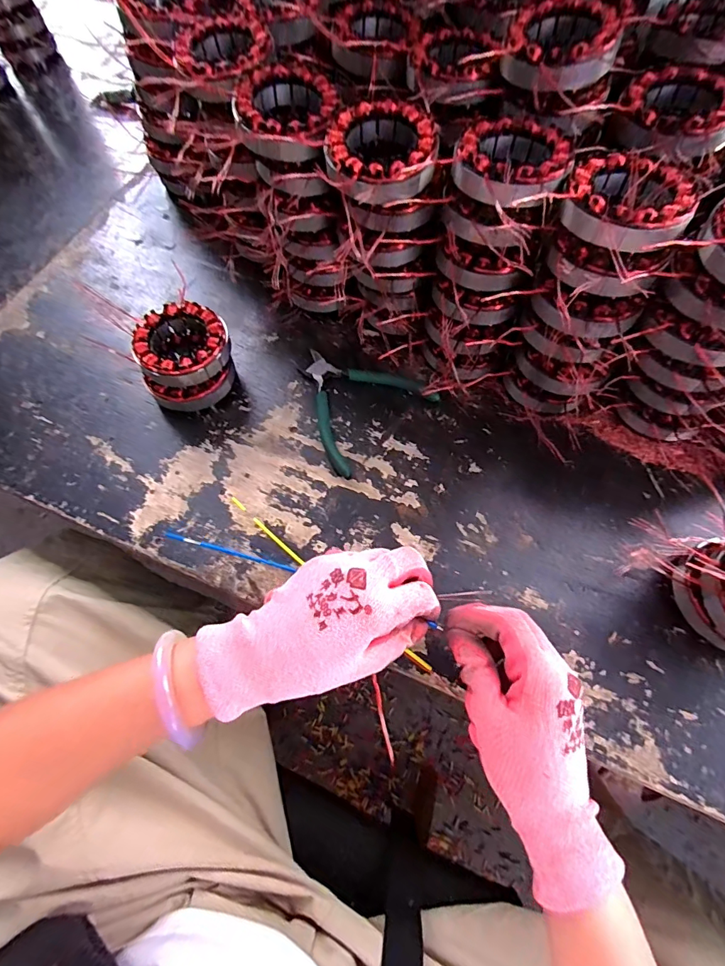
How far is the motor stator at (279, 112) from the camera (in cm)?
36.0
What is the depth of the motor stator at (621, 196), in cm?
30.7
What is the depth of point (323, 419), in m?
0.445
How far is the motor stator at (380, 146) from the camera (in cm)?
34.0
